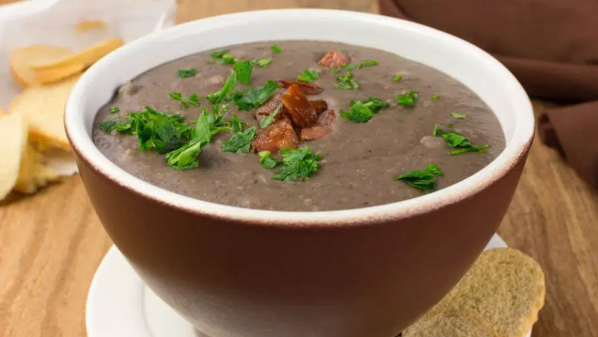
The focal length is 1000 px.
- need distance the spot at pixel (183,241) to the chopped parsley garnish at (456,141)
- 87mm
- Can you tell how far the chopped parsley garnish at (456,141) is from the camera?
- 288mm
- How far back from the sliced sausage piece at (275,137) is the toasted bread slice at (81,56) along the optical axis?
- 188mm
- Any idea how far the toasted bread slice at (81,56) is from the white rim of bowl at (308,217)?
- 265mm
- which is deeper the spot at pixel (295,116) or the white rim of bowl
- The spot at pixel (295,116)
